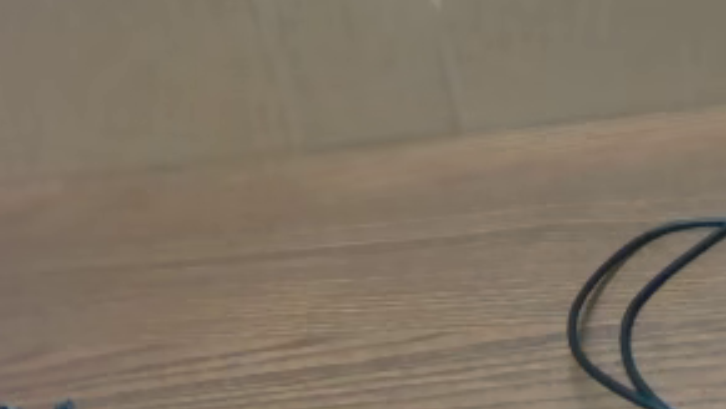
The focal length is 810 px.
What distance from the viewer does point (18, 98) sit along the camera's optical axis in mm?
776

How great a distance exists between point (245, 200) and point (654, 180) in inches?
12.22

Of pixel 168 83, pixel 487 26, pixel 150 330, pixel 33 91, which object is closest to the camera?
pixel 150 330

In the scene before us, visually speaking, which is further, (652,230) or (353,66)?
(353,66)

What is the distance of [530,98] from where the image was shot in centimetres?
62.1

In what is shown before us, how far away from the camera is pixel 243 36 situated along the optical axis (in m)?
0.674

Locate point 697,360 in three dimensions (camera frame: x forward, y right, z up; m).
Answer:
(0.357, 0.153, -0.071)

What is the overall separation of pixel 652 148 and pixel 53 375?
0.405 m

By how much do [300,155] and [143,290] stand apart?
0.196m

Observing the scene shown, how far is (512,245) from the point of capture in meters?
0.485

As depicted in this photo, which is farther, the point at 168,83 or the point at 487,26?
the point at 168,83

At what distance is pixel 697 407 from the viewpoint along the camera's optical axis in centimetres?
33.3

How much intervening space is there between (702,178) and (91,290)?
0.414 m

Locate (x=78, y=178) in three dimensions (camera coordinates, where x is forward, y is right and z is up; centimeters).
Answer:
(79.1, -26.2, 2.6)

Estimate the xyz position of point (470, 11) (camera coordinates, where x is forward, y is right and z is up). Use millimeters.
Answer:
(605, 83, 147)

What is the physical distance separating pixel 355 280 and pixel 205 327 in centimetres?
9.1

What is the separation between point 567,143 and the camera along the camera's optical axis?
58.8cm

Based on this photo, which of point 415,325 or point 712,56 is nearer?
point 415,325

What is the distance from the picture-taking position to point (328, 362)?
433mm

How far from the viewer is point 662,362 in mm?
362

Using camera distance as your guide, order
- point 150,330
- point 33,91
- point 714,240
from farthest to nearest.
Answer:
point 33,91 > point 150,330 > point 714,240

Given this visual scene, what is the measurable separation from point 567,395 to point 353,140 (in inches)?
14.47

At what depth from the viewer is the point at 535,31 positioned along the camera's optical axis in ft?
1.951
